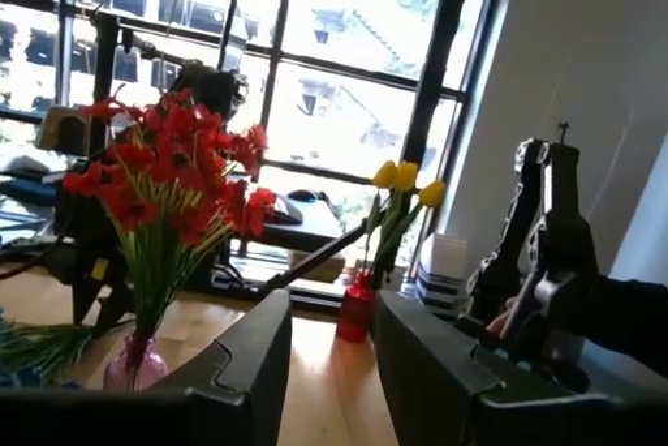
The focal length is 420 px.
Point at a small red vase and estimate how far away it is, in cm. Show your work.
Pixel: (358, 299)
Edges: (350, 340), (365, 271)
Size in the image = sqrt((365 - 350)**2 + (340 - 271)**2) = 71 px
True size ~ 12.7 cm
Distance from the camera = focal length * true size / size in the image = 420 * 12.7 / 71 = 75.1 cm
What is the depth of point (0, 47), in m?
2.745
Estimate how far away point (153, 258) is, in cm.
35.4
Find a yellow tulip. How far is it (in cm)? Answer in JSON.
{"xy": [430, 196], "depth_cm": 65.4}
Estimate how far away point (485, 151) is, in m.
2.983
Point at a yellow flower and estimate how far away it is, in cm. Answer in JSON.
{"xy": [387, 174], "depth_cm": 66.0}
